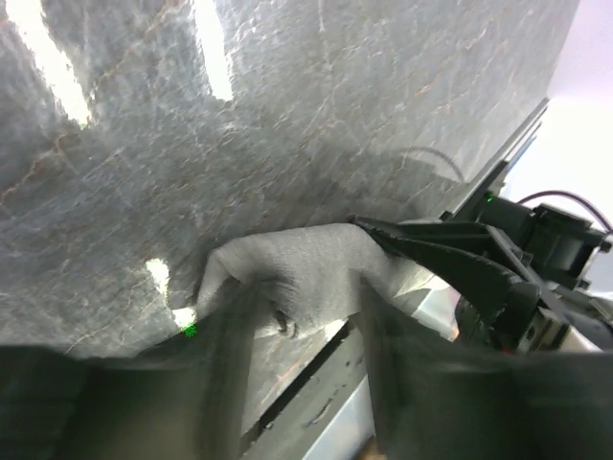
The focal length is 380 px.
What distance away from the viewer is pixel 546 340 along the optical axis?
14.5 centimetres

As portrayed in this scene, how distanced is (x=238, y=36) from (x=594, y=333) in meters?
0.185

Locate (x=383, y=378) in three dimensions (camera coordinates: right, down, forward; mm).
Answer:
(16, 32, 82)

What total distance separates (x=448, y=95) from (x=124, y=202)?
0.252m

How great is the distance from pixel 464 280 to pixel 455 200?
0.275 m

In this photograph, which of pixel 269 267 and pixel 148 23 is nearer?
pixel 148 23

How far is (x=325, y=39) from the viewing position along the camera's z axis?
155mm

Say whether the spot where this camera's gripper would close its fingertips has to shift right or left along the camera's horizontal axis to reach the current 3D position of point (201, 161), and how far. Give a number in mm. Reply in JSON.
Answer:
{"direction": "left", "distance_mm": 37}

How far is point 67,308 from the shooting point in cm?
11.5

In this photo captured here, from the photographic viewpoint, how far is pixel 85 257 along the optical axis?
11.3 cm

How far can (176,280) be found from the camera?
146 mm

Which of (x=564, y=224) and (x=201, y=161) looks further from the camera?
(x=564, y=224)

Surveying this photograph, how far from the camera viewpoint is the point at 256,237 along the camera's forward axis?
166mm

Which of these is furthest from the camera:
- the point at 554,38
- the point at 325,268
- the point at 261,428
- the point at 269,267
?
the point at 554,38

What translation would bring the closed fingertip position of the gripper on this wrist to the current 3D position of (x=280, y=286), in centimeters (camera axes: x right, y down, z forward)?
(-1.2, 0.4, 1.1)

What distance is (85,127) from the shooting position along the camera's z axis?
9.9 centimetres

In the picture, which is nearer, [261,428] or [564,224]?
[261,428]

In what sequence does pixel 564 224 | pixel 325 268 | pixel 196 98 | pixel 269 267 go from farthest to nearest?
pixel 564 224 → pixel 325 268 → pixel 269 267 → pixel 196 98

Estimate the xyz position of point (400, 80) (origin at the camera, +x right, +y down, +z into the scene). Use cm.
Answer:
(5.2, -8.8, 21.8)

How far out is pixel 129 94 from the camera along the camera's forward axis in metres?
0.104

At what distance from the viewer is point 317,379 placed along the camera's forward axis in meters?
0.313

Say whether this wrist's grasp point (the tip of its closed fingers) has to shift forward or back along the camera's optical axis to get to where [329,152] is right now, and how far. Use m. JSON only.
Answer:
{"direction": "forward", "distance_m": 0.042}

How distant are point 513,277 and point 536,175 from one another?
69.6 cm

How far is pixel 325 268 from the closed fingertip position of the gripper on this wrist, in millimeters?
30

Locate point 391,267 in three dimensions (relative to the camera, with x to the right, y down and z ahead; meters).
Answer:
(0.048, 0.022, 0.226)

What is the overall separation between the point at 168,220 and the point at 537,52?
49.8 centimetres

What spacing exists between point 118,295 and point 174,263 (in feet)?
0.073
